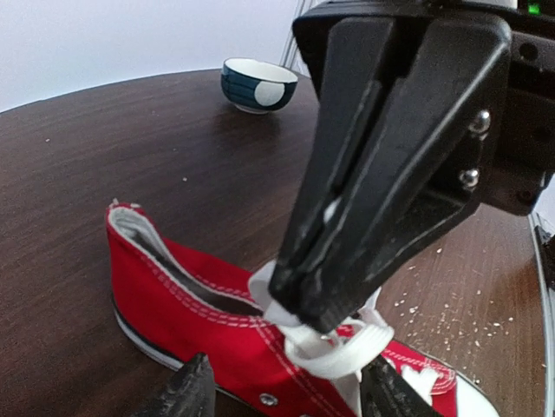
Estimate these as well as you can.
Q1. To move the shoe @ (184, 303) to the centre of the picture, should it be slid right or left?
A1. Right

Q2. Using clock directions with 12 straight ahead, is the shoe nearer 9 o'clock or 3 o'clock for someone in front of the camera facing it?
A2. 3 o'clock

